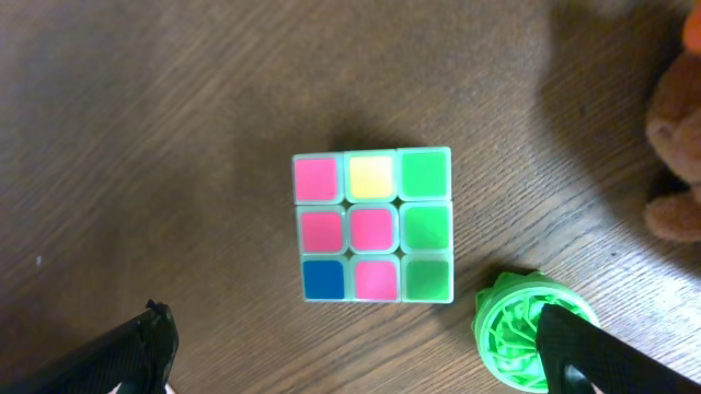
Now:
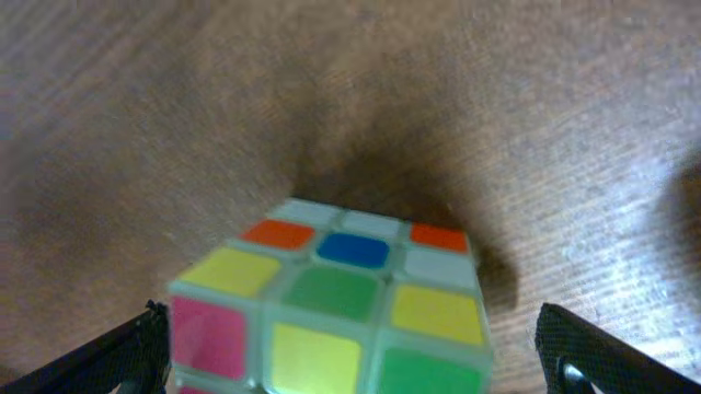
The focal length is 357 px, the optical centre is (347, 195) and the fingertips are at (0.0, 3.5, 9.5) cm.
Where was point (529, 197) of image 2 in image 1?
[467, 120]
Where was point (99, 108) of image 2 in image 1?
[197, 124]
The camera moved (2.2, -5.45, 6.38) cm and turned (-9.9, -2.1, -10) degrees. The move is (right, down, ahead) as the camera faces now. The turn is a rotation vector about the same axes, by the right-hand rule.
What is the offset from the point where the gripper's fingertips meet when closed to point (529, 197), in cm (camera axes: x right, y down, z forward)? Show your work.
Match in image 1: (467, 120)
Lens distortion: small
Corrected for the turn = (467, 120) rotated by (9.9, 2.1, 10) degrees = (506, 76)
Disparity in y = 76 - 197 = -121 px
Pixels from centre = 76 - 195 = -119 px
Depth = (focal length × move down - pixels from centre × move ahead) / disparity = (357 × (-5.45) - (-119) × 6.38) / (-121) = (-1945.65 - (-759.22)) / (-121) = -1186.43 / (-121) = 9.8 cm
Right of the camera = (x - centre x) × depth / focal length = (529 - 347) × 9.8 / 357 = 5.0 cm
Down from the camera = (y - centre y) × depth / focal length = (197 - 195) × 9.8 / 357 = 0.1 cm
From the fingertips = (right, down, depth) - fingertips = (5.0, 0.1, 9.8) - (0.0, 3.5, 9.5) = (5.0, -3.4, 0.3) cm
Is that point where the fingertips would close? no
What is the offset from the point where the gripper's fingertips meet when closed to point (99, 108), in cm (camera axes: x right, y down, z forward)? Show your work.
Match in image 1: (197, 124)
Lens distortion: small
Corrected for the turn = (197, 124) rotated by (9.9, 2.1, 10) degrees = (225, 33)
Disparity in x = 225 - 99 = 126 px
Pixels from centre = 225 - 347 = -122 px
Depth = (focal length × move right - pixels from centre × move ahead) / disparity = (357 × 2.2 - (-122) × 6.38) / 126 = (785.4 - (-778.36)) / 126 = 1563.76 / 126 = 12.4 cm
Right of the camera = (x - centre x) × depth / focal length = (99 - 347) × 12.4 / 357 = -8.6 cm
Down from the camera = (y - centre y) × depth / focal length = (108 - 195) × 12.4 / 357 = -3.0 cm
From the fingertips = (right, down, depth) - fingertips = (-8.6, -3.0, 12.4) - (0.0, 3.5, 9.5) = (-8.6, -6.5, 2.9) cm
Is that point where the fingertips would close? no
